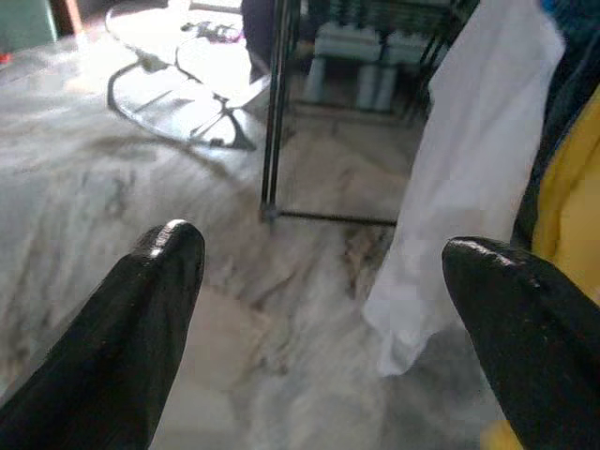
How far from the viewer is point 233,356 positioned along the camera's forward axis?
81.9 centimetres

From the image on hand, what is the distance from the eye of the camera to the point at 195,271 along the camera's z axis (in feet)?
0.307

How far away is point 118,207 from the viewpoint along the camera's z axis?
1098 mm

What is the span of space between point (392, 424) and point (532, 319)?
81.4cm

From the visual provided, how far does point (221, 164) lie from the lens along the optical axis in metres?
1.312

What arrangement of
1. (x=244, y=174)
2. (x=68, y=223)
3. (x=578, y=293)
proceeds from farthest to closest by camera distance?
(x=244, y=174) > (x=68, y=223) > (x=578, y=293)

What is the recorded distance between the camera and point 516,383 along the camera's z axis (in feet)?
0.236

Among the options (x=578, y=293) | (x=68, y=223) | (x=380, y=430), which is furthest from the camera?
(x=68, y=223)

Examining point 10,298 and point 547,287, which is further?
point 10,298

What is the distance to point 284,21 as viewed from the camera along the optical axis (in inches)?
34.71

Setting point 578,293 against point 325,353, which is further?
point 325,353

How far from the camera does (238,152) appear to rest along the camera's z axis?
1377mm

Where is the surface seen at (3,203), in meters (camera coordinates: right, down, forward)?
(-0.837, -0.056, 1.053)

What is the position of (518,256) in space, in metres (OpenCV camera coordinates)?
(0.045, 0.007, 0.078)

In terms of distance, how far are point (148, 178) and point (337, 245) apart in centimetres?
64.1

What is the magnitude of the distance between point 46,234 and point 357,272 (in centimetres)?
82.9

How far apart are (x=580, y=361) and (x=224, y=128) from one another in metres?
1.487

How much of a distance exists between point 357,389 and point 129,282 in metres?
0.825

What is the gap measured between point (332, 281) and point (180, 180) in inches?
23.66

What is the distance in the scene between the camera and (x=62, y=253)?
3.131 ft

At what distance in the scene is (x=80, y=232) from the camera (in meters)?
1.012

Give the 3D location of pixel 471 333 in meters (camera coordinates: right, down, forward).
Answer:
(0.041, 0.026, 0.091)

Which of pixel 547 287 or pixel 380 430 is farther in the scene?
pixel 380 430
